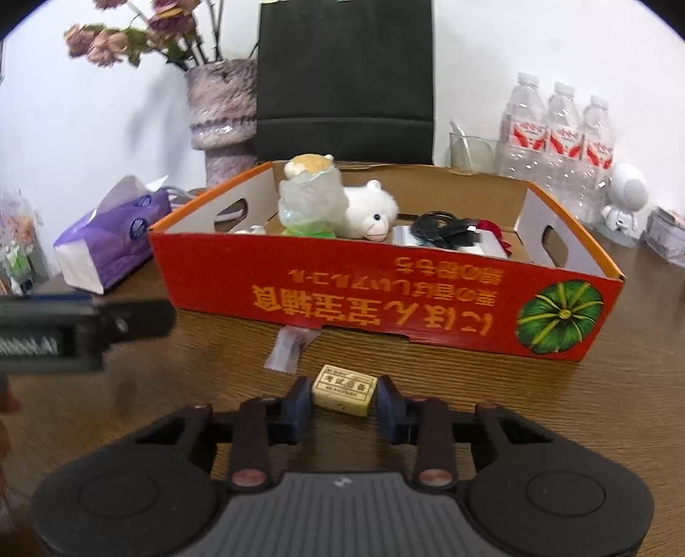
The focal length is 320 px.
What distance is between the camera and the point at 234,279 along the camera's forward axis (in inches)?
8.12

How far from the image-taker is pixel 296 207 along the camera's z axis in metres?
0.244

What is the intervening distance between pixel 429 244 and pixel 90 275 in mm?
330

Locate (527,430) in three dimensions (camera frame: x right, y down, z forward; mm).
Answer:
(49, 33, 71)

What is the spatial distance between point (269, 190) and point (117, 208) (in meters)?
0.192

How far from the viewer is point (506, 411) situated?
81 millimetres

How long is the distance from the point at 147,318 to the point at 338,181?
0.615ft

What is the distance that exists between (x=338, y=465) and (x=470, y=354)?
112 mm

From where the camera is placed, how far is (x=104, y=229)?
250mm

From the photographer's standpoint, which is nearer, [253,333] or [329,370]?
[329,370]

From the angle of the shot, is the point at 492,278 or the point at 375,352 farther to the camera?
the point at 375,352

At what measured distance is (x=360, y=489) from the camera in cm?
5.3

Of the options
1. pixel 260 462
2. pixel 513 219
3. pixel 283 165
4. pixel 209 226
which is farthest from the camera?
pixel 283 165

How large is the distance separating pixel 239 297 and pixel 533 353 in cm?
20.6

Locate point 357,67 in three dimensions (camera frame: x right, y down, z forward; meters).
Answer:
(0.019, -0.317, 0.329)

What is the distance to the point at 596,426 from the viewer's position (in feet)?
0.455

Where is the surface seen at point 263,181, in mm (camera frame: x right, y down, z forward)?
(-99, -158, 364)

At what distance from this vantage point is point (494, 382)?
176mm

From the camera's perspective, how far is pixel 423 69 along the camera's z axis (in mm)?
303

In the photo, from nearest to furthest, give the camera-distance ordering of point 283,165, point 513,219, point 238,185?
point 238,185 → point 513,219 → point 283,165

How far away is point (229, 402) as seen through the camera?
0.172 metres

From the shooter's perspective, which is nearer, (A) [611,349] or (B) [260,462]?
(B) [260,462]

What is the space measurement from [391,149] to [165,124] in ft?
1.783
